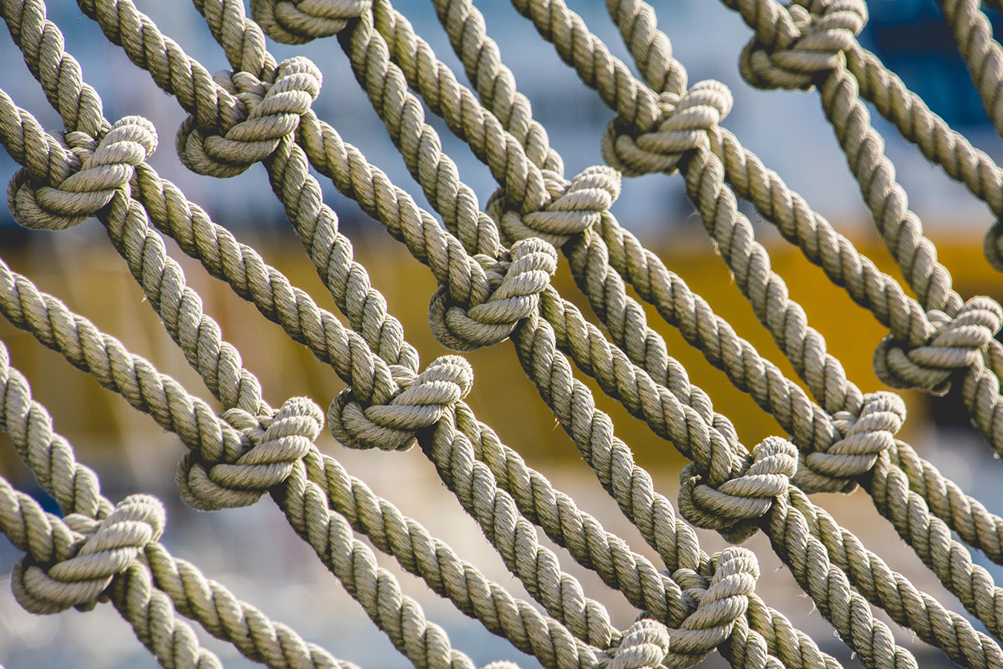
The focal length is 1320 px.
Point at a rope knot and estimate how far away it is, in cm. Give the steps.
Location: (89, 558)
Endpoints: (22, 606), (163, 507)
Apparent size = sqrt((163 - 22)^2 + (606 - 507)^2) = 172 px
Actual size ≈ 7.2 cm
Distance = focal length * actual size / apparent size = 1320 * 7.2 / 172 = 55.3 cm
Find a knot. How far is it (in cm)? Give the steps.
Location: (87, 177)
Endpoints: (17, 221), (155, 130)
Apparent size = sqrt((155 - 17)^2 + (221 - 130)^2) = 165 px
Actual size ≈ 7.3 cm
Distance = focal length * actual size / apparent size = 1320 * 7.3 / 165 = 58.4 cm
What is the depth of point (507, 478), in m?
0.615
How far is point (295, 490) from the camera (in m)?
0.587
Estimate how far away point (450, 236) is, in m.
0.612
